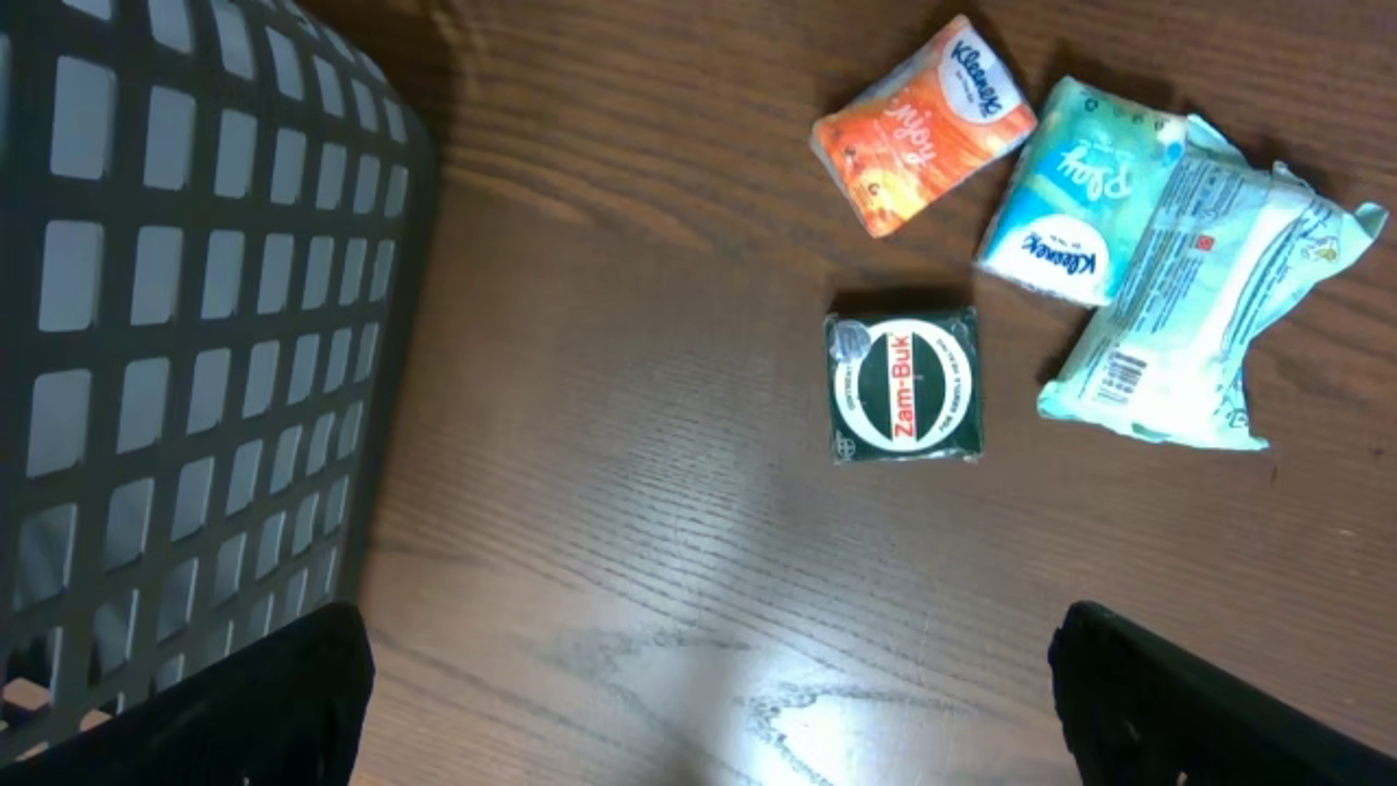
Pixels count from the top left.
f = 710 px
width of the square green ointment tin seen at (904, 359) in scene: 6.0 cm.
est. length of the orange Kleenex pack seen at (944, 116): 7.5 cm.
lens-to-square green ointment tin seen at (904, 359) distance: 29.3 cm.
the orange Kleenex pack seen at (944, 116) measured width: 4.9 cm.
